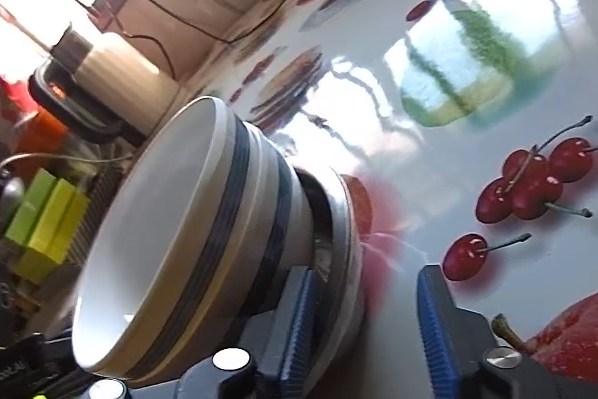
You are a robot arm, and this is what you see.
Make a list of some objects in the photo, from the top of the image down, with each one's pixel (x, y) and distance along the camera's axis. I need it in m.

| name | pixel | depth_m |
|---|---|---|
| white electric kettle | [96, 83] | 0.538 |
| striped ceramic bowl | [208, 224] | 0.102 |
| green sponge | [19, 230] | 0.553 |
| metal plate | [336, 259] | 0.137 |
| green sponge | [34, 264] | 0.601 |

